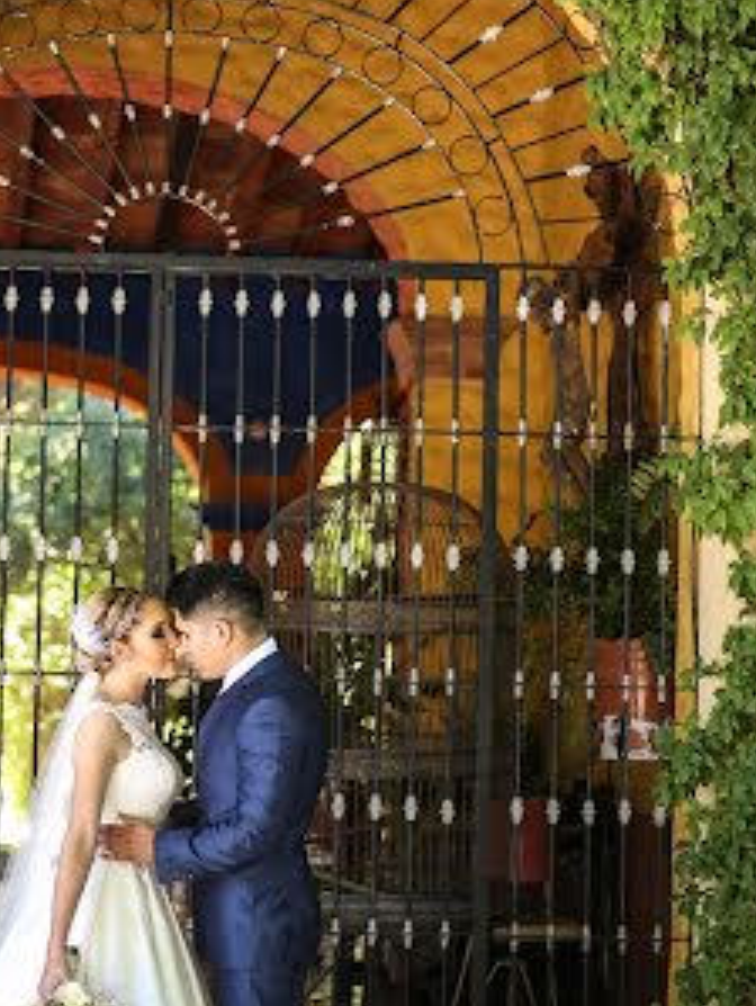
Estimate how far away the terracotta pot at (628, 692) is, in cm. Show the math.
Edge pixels: (628, 638), (628, 762)
True span ~ 39.0 cm
Span in pixels = 762 - 638 = 124 px
Focal length ~ 2910 px
Depth = focal length * true span / span in pixels = 2910 * 39.0 / 124 = 915.2 cm
